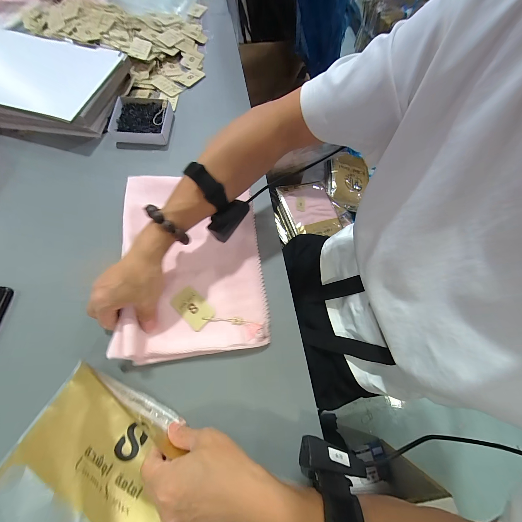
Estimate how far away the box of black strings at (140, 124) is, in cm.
45.6
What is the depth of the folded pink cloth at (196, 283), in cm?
34.8
